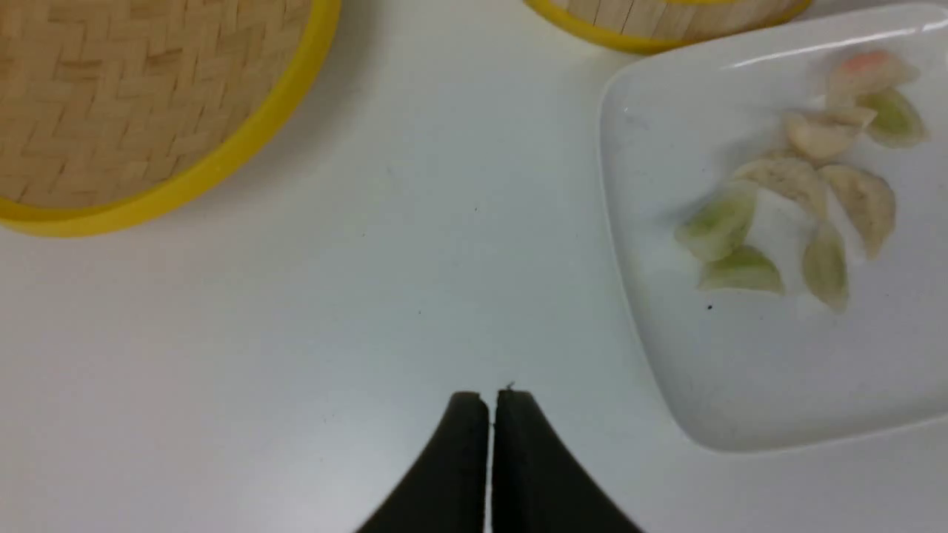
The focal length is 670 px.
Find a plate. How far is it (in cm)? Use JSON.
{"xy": [785, 374], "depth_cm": 37.3}
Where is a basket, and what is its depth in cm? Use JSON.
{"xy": [152, 86], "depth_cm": 39.2}
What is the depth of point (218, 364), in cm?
39.3
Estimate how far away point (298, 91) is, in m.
0.339
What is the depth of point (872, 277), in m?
0.381
